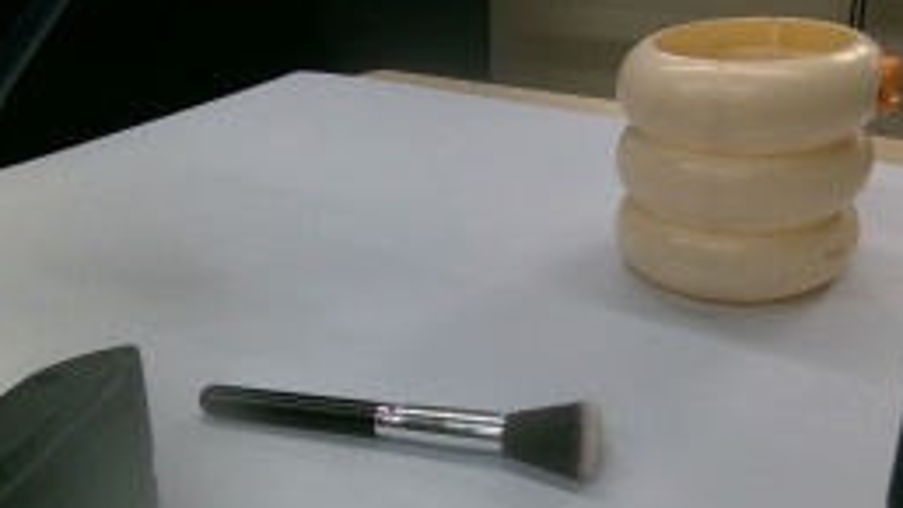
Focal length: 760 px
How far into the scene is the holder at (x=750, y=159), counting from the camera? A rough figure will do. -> I'd say 28 cm.
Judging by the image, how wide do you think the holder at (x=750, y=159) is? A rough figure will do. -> Somewhere near 10 cm.
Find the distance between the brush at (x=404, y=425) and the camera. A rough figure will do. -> That's 26 cm.
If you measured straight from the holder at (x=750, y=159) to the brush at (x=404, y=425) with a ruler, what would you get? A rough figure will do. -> I get 16 cm.
